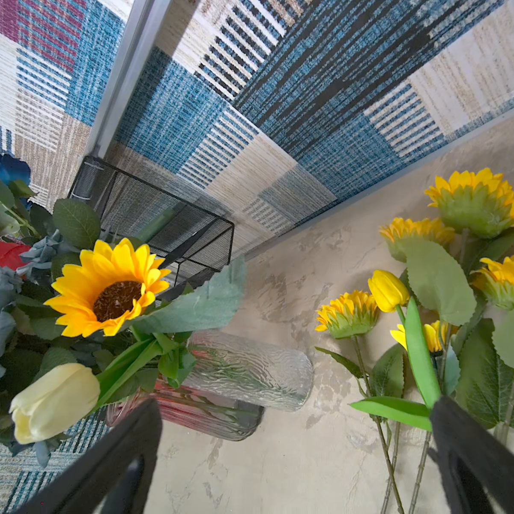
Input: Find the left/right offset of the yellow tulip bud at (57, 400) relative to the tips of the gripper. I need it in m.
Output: Estimate: 0.139 metres to the left.
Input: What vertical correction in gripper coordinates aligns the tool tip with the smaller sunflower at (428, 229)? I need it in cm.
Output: You'd move 3.6 centimetres down.
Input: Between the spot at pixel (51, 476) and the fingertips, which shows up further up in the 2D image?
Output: The fingertips are further up in the 2D image.
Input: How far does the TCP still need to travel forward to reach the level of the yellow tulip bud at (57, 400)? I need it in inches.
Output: The yellow tulip bud at (57, 400): 2.0 inches.
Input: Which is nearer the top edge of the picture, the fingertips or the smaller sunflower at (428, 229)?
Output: The smaller sunflower at (428, 229) is closer to the top edge than the fingertips.
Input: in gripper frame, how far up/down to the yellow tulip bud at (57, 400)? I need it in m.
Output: It's 0.056 metres down in the gripper's frame.
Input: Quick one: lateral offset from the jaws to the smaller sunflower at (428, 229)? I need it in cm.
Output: Maybe 14.8 centimetres to the right.
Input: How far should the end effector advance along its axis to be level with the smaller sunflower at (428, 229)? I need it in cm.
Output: 24.8 centimetres ahead.
